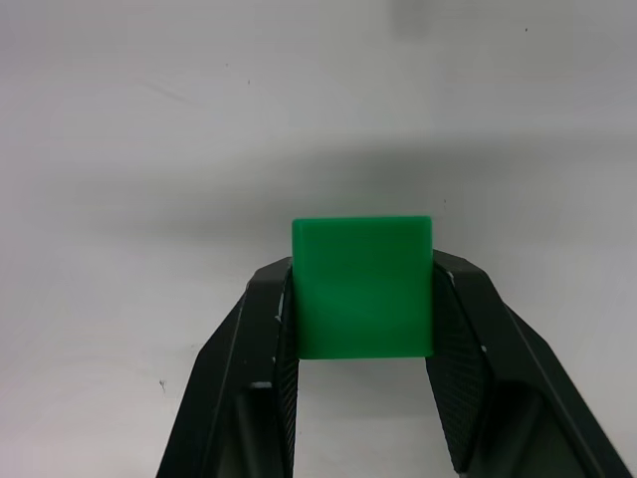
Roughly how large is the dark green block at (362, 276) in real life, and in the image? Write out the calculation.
Physical size ≈ 2.8 cm
Edges: (362, 218), (362, 358)
Apparent size = 358 - 218 = 140 px
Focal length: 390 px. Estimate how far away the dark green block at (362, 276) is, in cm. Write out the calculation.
Distance from the camera = focal length * physical size / apparent size = 390 * 2.8 / 140 = 7.8 cm
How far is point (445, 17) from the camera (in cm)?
10.0
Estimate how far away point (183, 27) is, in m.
0.101
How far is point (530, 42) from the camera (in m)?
0.100
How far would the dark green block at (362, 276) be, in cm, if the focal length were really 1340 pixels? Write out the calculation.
Distance from the camera = focal length * physical size / apparent size = 1340 * 2.8 / 140 = 26.8 cm
